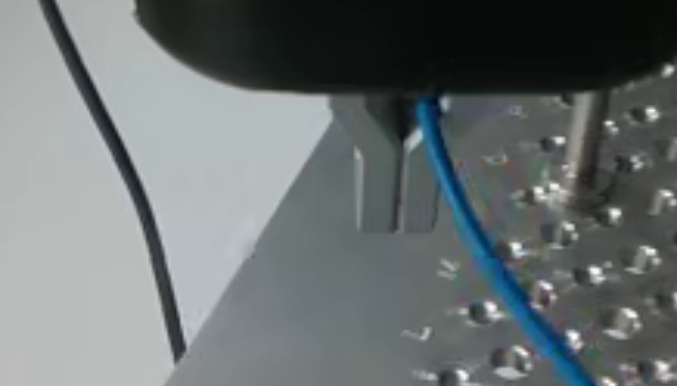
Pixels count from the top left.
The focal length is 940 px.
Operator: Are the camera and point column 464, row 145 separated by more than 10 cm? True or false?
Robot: true
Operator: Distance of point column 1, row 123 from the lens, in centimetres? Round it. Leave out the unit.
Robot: 126
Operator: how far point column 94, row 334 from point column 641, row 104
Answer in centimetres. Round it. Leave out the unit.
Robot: 86
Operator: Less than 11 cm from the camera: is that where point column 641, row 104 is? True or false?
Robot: false
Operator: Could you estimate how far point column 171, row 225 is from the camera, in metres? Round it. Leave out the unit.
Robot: 1.14
